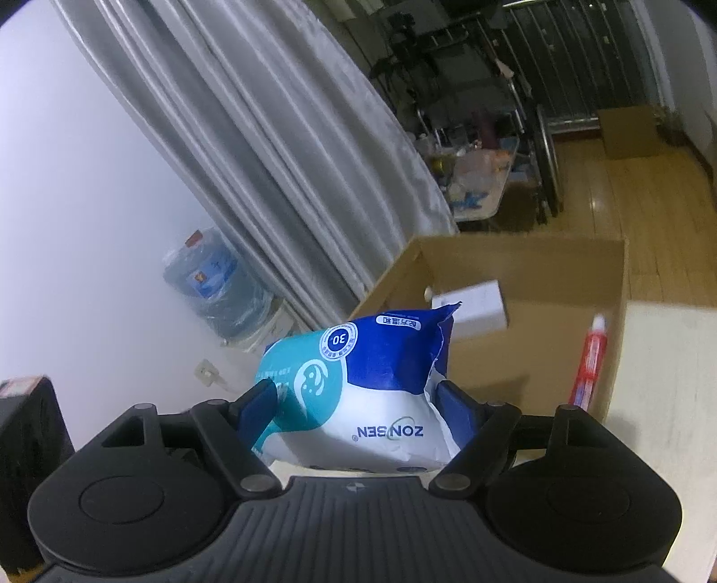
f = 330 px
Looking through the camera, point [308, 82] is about 22.6in away.
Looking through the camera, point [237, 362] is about 49.8in away.
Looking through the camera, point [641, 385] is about 9.6in away.
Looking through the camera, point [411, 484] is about 2.2in away.
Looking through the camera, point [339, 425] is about 4.6in away.
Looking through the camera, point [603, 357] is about 10.8in away.
